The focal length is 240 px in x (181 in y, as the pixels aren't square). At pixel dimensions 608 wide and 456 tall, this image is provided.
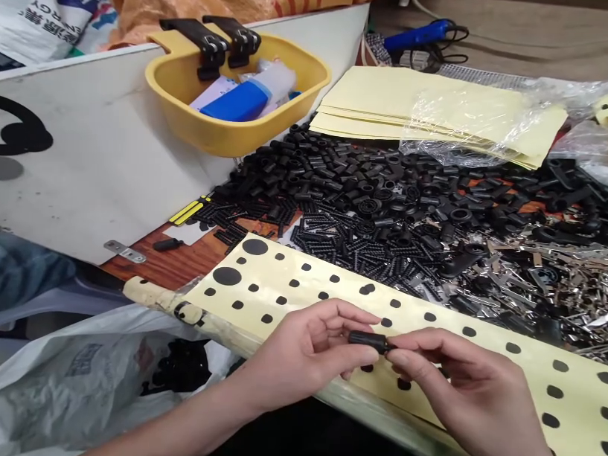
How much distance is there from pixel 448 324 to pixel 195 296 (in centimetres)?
30.8

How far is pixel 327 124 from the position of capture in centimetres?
53.1

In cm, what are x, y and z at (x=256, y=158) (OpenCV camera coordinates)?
(-9.1, -17.9, 45.6)

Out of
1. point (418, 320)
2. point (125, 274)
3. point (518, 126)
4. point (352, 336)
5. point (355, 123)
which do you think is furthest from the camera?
point (355, 123)

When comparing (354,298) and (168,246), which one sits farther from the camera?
(168,246)

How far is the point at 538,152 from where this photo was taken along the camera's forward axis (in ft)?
1.411

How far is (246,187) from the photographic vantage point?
414 millimetres

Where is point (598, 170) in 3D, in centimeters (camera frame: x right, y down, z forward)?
(56.7, -14.7, 43.6)

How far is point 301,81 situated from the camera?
1.074 feet

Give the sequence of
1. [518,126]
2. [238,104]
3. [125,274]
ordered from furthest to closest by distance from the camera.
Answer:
[518,126], [125,274], [238,104]

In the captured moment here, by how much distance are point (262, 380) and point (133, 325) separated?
0.404 metres

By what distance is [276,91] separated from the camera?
28.6 cm

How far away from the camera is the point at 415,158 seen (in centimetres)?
48.8

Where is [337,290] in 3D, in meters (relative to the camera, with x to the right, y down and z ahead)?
(0.044, 0.107, 0.303)

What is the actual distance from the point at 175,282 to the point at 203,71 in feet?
1.130

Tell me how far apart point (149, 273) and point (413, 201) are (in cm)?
42.8

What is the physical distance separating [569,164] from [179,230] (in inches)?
29.81

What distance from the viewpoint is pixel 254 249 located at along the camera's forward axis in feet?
1.114

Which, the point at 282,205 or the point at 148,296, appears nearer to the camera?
the point at 148,296

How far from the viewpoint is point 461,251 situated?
1.108ft

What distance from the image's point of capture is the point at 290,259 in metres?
0.328

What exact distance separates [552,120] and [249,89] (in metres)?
0.538

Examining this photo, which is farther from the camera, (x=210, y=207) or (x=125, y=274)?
(x=210, y=207)
